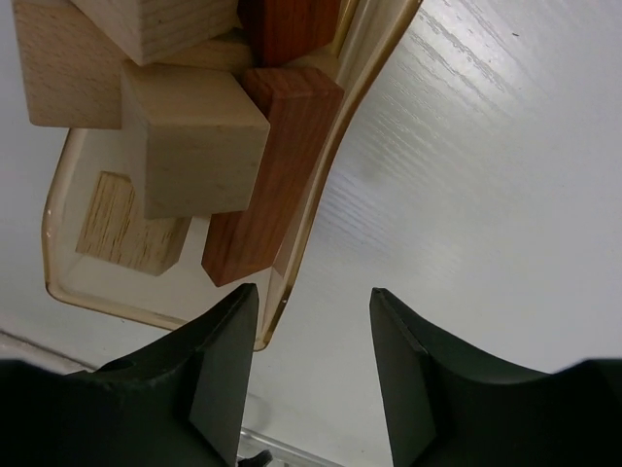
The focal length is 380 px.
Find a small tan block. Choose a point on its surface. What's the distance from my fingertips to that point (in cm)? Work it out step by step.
Where the fingertips would meet: pixel (310, 293), depth: about 14.9 cm
Small tan block: pixel (195, 133), depth: about 8.8 cm
Forward = object depth - fingertip depth = 8.8 - 14.9 = -6.1 cm
Right of the fingertips: about -2.6 cm
Down from the fingertips: about -4.6 cm
Total distance = sqrt(forward^2 + right^2 + down^2) = sqrt((-6.1)^2 + (-2.6)^2 + (-4.6)^2) = 8.1 cm
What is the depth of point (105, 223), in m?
0.13
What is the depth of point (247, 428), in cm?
31.2
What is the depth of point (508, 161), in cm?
16.4
